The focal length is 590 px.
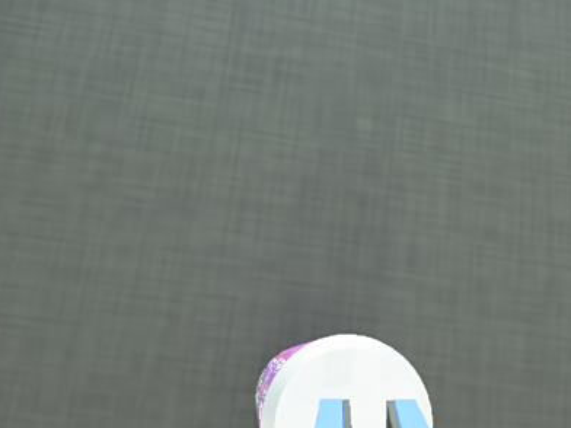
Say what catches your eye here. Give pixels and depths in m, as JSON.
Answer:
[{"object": "can", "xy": [334, 377], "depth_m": 0.177}]

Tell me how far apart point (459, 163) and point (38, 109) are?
0.775ft

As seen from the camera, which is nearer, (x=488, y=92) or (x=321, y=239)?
(x=321, y=239)

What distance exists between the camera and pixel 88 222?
319 millimetres

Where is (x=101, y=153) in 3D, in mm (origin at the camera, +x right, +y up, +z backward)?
(-99, 32, -328)

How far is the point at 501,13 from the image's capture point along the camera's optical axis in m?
0.366

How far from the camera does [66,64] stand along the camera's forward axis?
13.36 inches

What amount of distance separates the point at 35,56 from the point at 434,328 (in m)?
0.266

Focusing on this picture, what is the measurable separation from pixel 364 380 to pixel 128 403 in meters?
0.164

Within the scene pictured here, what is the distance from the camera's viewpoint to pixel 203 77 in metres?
0.343

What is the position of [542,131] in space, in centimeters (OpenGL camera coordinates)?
(15.6, 5.0, -34.9)

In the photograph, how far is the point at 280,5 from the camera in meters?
0.357

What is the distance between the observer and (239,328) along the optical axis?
0.310 m

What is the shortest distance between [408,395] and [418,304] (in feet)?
0.480

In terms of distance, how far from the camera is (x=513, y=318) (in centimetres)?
32.0

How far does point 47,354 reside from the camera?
302 mm
